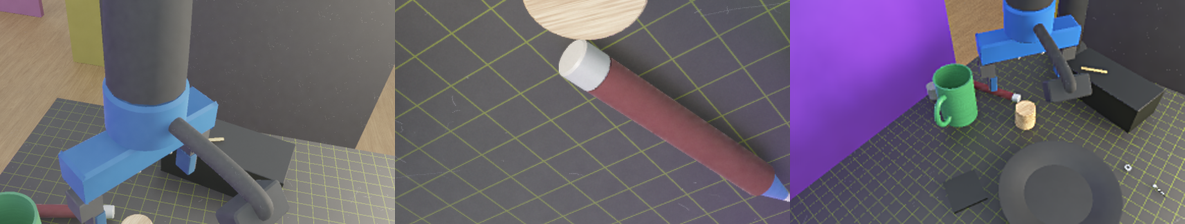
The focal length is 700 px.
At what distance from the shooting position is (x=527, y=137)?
12.76 inches

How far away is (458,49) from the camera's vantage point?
284mm

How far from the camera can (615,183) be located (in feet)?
1.150

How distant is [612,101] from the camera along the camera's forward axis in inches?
11.11

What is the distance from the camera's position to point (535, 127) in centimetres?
31.9

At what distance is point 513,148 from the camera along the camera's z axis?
0.330 metres

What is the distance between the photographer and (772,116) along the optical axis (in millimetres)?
314
